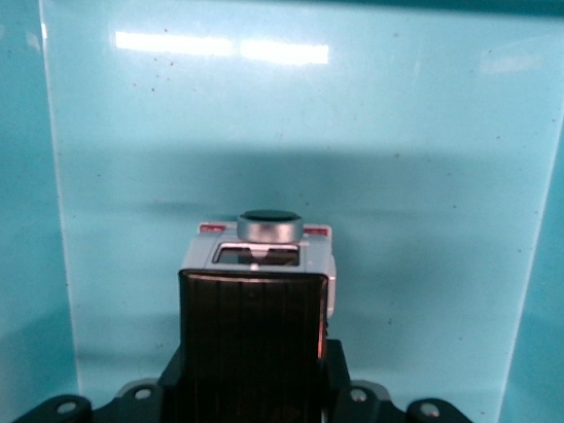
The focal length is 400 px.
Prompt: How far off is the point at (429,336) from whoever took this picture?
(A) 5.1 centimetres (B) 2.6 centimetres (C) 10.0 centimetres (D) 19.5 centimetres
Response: D

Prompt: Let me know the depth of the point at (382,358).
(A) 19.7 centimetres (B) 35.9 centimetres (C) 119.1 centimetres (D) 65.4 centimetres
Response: A

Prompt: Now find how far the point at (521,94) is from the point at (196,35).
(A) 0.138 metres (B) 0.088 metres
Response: A

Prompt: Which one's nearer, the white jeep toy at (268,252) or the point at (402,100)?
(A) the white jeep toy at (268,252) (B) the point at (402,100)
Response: A

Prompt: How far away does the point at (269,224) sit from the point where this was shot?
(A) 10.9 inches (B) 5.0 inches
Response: B

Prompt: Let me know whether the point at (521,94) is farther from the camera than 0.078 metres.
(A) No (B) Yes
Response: B

